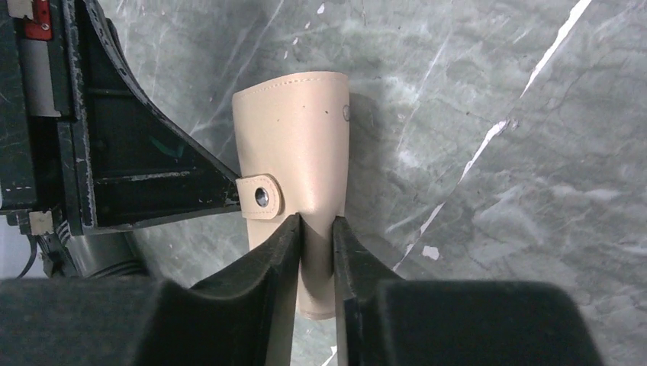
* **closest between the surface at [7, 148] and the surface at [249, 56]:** The surface at [7, 148].
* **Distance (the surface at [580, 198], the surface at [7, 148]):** 21 centimetres.
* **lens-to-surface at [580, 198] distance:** 12 centimetres.
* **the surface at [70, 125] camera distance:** 13 centimetres.
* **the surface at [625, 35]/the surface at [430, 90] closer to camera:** The surface at [625, 35].
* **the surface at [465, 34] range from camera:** 13 centimetres.
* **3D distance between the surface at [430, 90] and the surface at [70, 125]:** 15 centimetres.
